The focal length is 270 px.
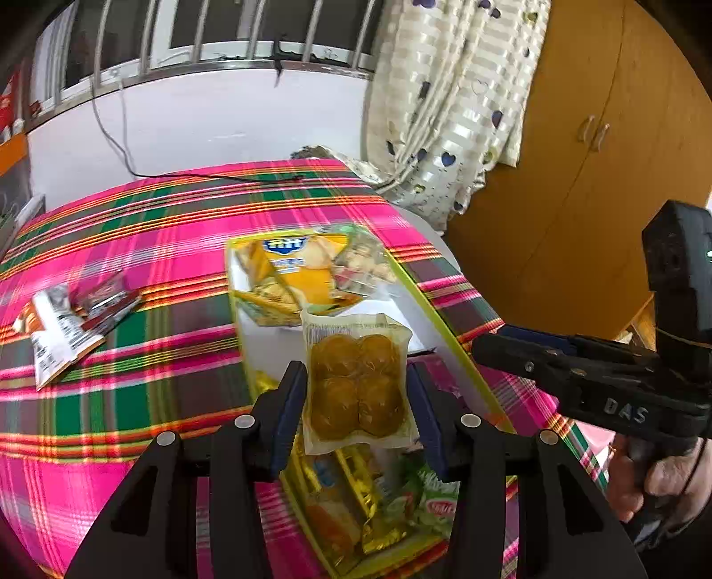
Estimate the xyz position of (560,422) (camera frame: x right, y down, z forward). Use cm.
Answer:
(21.5, 12.8, 20.3)

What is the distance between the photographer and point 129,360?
0.17m

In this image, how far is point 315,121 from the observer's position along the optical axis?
0.62 metres

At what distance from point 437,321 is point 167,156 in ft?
2.39

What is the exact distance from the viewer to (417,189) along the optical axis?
0.82m

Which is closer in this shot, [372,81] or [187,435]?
[187,435]

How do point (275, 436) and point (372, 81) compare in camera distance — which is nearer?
point (275, 436)

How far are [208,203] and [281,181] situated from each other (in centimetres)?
13.3

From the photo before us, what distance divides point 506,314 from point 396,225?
75.1 cm

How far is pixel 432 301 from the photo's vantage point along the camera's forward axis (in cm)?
28.6

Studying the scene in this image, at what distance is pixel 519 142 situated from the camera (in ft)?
2.23

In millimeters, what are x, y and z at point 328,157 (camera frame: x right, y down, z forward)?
(-70, -383, 667)

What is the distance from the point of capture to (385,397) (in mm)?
114

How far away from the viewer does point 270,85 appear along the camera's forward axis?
1.650 feet

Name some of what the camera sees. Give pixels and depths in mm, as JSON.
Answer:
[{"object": "shallow box", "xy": [426, 320], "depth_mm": 233}]

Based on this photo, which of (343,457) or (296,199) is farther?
(296,199)

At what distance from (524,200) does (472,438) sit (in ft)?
3.08

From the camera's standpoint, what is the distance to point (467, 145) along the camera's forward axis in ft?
2.30
